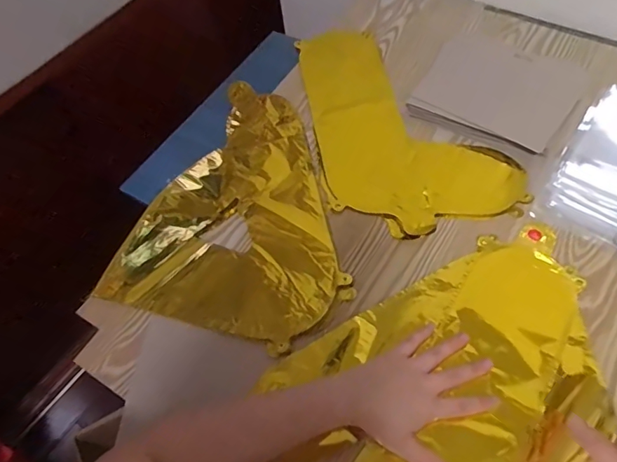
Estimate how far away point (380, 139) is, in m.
0.664
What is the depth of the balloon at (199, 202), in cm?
61.0
